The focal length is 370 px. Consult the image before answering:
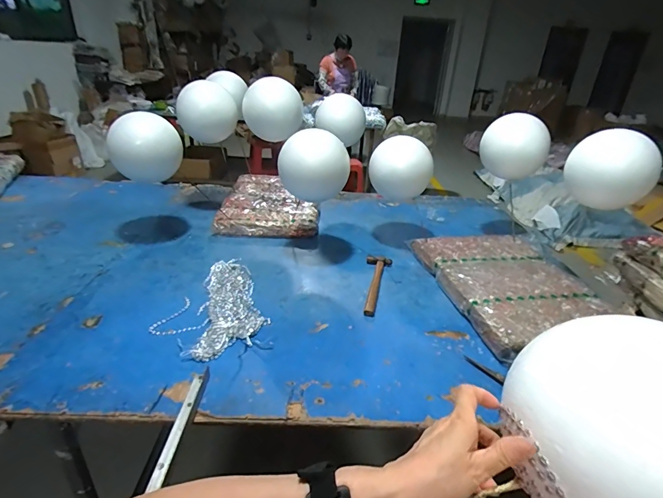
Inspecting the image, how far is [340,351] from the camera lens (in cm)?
79.9

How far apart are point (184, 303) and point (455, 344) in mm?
649

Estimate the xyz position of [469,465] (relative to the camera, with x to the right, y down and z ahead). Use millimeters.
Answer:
(108, 170, 294)

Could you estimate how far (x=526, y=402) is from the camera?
324mm

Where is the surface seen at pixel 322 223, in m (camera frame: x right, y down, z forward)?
(-0.034, -0.099, 1.441)

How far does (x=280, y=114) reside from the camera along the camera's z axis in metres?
1.306

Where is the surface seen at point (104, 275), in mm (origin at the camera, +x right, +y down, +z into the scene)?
(-639, 73, 1047)

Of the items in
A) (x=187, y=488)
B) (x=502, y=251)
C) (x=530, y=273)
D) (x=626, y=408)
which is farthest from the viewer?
(x=502, y=251)

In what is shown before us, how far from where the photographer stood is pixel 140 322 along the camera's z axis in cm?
86.2

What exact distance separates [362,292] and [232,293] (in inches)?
13.33

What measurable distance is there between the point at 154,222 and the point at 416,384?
3.677ft

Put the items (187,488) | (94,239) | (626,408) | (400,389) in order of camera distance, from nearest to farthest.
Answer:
(626,408) < (187,488) < (400,389) < (94,239)

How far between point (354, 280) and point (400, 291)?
5.14 inches

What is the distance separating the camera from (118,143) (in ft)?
3.390

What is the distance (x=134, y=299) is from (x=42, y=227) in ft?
2.297

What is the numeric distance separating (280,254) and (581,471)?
3.234 feet

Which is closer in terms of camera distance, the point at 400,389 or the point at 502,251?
the point at 400,389

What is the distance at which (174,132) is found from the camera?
111.1cm

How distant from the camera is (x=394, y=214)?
1594 millimetres

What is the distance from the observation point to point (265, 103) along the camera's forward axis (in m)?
1.275

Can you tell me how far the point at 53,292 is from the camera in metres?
0.956

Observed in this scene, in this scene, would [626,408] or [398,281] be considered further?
[398,281]

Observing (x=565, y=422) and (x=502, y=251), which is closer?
(x=565, y=422)
